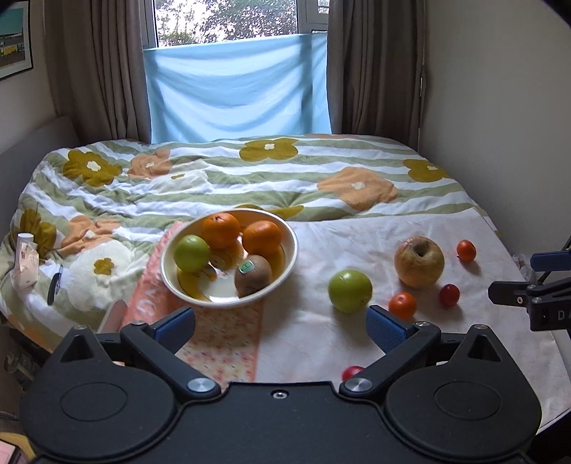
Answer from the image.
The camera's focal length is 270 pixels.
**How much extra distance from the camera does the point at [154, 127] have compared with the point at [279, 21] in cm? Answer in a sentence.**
The range offset of the point at [154, 127] beyond the point at [279, 21] is 33.9 cm.

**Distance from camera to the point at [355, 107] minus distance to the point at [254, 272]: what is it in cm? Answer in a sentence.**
In this image, the point at [355, 107] is behind the point at [254, 272] by roughly 103.0 cm.

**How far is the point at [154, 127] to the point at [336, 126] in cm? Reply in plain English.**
Straight-line distance, the point at [154, 127] to the point at [336, 126]: 115.9 cm.

